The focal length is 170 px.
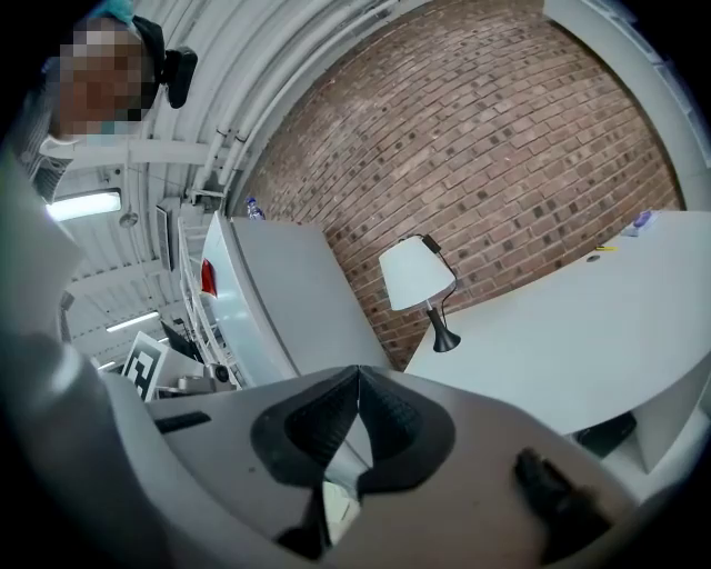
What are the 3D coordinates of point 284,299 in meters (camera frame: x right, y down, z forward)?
(-0.268, 0.056, 0.588)

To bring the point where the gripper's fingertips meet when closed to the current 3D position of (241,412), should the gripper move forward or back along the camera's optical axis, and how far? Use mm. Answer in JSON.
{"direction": "back", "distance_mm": 64}

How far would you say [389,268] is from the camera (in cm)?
49.4

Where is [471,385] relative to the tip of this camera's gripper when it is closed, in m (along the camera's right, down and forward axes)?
(0.267, 0.178, 0.202)

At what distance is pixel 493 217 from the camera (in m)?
0.573

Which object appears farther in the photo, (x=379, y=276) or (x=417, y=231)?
(x=379, y=276)

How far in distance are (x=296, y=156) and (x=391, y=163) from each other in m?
0.761

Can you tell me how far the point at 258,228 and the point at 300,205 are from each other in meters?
0.576

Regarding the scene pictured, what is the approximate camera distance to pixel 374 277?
92.8 centimetres

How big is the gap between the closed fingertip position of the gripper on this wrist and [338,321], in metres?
0.664

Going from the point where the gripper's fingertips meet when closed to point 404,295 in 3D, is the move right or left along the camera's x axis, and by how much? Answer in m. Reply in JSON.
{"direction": "right", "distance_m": 0.138}

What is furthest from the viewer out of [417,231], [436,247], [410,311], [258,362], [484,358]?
[410,311]

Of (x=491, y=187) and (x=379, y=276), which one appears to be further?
(x=379, y=276)

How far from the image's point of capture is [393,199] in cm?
77.6

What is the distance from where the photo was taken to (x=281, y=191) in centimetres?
116.1

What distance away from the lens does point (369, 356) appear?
814 millimetres

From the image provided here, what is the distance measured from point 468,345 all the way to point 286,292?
2.137 feet

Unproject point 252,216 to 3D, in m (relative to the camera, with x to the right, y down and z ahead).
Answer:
(-0.518, -0.336, 0.717)

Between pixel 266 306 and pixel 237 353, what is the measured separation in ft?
1.323

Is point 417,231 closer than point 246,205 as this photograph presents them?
Yes

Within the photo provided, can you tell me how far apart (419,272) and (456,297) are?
0.426m

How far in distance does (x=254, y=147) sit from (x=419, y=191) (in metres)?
1.650

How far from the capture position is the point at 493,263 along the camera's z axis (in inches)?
24.24

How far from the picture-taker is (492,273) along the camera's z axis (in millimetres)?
626

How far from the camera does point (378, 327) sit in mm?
990

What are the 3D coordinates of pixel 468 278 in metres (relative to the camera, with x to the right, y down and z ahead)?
(0.500, -0.027, 0.685)

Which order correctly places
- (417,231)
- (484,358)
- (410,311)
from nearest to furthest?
1. (484,358)
2. (417,231)
3. (410,311)
